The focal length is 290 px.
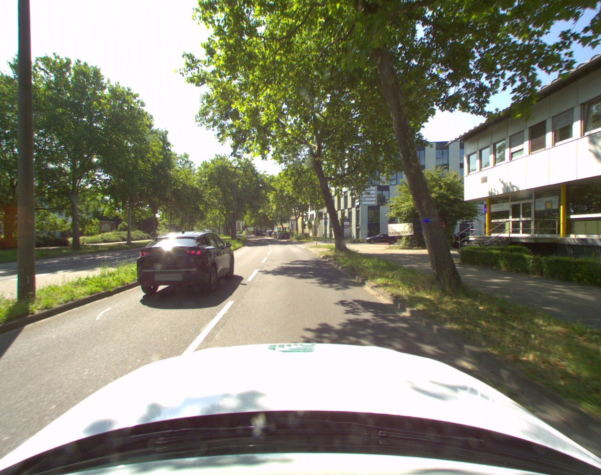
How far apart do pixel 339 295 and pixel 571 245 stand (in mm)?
14960

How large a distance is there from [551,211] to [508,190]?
262cm

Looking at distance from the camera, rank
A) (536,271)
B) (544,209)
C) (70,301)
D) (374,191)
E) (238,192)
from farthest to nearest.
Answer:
(374,191)
(238,192)
(544,209)
(536,271)
(70,301)

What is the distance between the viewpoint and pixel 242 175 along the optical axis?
50.4 m

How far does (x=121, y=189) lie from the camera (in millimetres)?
30773

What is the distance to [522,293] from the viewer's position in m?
7.54

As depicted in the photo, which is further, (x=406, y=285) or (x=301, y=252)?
(x=301, y=252)

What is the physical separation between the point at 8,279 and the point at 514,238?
2440 centimetres

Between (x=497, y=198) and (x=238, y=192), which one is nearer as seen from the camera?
(x=497, y=198)

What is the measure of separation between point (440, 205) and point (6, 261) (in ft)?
111

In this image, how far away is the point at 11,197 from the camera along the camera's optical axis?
104ft

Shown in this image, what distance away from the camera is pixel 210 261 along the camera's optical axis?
24.2 feet

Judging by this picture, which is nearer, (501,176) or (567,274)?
(567,274)

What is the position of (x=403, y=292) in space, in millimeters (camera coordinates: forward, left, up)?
(6949, -2352, -1243)

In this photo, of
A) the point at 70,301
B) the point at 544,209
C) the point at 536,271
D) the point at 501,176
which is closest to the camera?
the point at 70,301

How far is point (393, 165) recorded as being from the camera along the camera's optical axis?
22.2m

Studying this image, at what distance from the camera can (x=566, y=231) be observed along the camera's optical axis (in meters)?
15.7

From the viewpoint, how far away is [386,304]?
251 inches

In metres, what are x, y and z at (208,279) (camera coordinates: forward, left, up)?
(7.39, 2.36, -1.04)

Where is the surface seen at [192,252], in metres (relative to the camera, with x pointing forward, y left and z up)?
(6.69, 2.50, -0.33)

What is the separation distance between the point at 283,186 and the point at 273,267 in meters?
39.3

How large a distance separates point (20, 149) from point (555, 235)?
73.2ft

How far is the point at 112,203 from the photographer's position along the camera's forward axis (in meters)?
40.2
